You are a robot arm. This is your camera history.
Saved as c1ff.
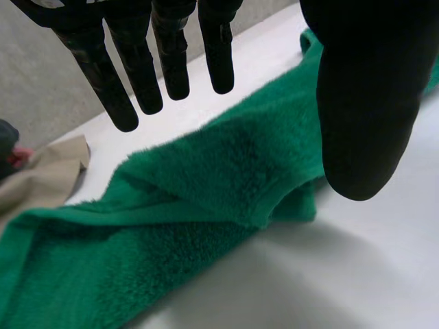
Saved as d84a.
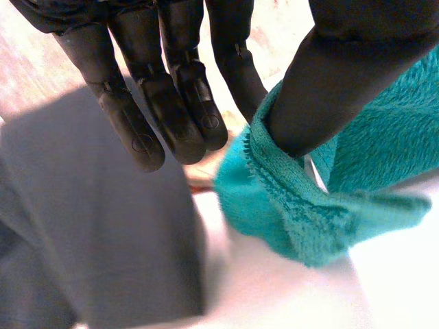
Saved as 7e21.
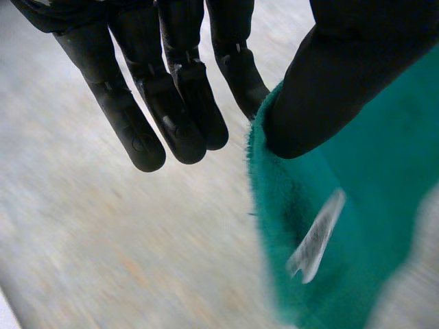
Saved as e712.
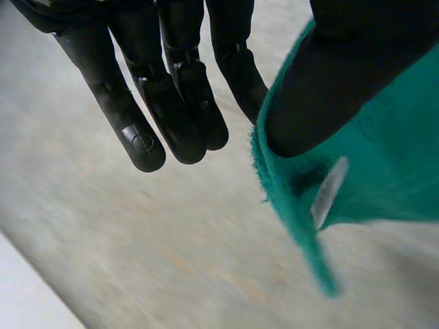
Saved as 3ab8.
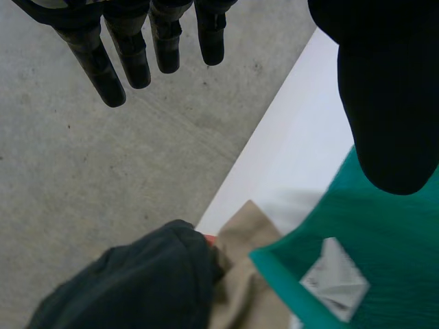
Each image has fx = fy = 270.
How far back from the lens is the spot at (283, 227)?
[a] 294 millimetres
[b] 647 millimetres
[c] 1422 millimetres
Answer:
[a]
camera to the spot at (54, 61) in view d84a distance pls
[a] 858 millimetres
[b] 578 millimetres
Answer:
[b]
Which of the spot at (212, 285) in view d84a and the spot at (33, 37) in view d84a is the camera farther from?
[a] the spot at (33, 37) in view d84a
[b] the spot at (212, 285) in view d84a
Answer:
[a]
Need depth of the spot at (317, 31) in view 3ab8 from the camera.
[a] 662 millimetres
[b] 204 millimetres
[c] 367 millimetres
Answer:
[a]
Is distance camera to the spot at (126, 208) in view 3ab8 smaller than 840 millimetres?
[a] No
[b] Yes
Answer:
[b]
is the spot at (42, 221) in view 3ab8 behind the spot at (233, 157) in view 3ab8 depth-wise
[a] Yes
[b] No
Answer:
[b]
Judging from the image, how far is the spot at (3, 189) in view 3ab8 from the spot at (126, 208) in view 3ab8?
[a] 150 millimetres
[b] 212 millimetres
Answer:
[b]
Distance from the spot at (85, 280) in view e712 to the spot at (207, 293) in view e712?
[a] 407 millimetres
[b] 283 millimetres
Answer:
[b]
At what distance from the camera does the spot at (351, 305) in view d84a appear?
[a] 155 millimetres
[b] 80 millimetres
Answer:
[a]
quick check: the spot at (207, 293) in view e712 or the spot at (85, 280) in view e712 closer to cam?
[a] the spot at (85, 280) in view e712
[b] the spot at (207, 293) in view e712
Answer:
[b]
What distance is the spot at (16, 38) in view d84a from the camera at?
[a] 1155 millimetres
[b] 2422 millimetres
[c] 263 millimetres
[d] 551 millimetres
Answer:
[d]
